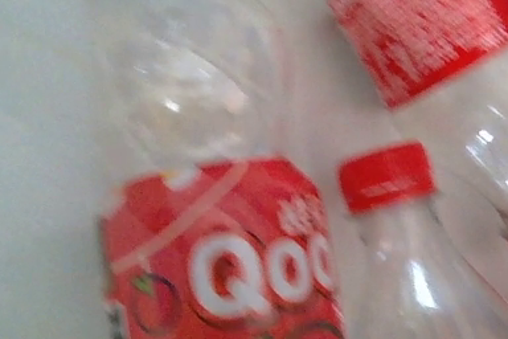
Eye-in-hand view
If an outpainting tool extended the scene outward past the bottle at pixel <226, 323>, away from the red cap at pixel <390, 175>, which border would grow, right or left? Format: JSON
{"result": "left"}
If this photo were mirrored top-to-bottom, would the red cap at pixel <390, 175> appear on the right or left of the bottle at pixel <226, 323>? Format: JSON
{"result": "right"}
